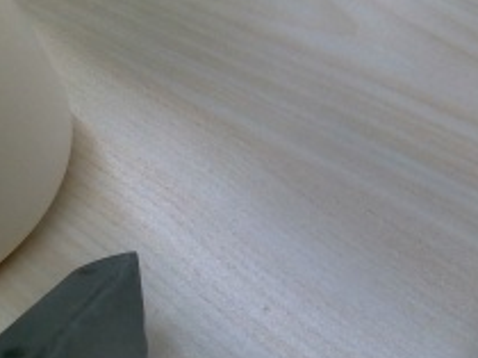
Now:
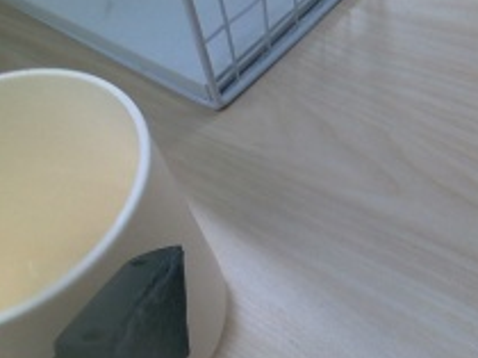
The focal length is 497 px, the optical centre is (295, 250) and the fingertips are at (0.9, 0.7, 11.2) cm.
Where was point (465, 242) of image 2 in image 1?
[449, 96]
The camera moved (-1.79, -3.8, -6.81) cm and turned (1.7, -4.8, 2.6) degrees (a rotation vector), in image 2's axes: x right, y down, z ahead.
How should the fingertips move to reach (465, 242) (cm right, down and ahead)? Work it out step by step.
Match in image 1: (449, 96)
Lens distortion: small
Without the rotation = (449, 96) rotated by (-1.7, 4.8, -2.6) degrees = (487, 100)
Shift in y = 100 - 242 = -142 px
Pixels from centre = 100 - 250 = -150 px
Depth = (focal length * move down - pixels from centre * move ahead) / shift = (497 * (-3.8) - (-150) * (-6.81)) / (-142) = (-1888.6 - 1021.5) / (-142) = -2910.1 / (-142) = 20.5 cm
Right of the camera = (x - centre x) * depth / focal length = (465 - 295) * 20.5 / 497 = 7.0 cm
Down from the camera = (y - centre y) * depth / focal length = (242 - 250) * 20.5 / 497 = -0.3 cm
Offset = (right, down, depth) - fingertips = (7.0, -0.3, 20.5) - (0.9, 0.7, 11.2) = (6.1, -1.0, 9.3) cm
Between the fingers? no
